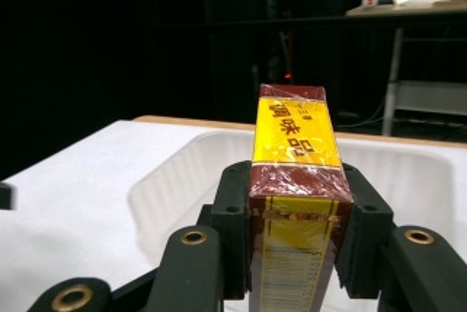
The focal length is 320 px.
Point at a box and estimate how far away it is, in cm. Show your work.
Location: (300, 191)
Edges: (252, 217), (348, 217)
Span in pixels = 348 − 252 = 96 px
Physical span ≈ 2.4 cm
Depth = focal length × physical span / span in pixels = 320 × 2.4 / 96 = 8.0 cm
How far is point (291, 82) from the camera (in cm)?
205.2
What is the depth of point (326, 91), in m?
1.72
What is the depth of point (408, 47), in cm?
157.4
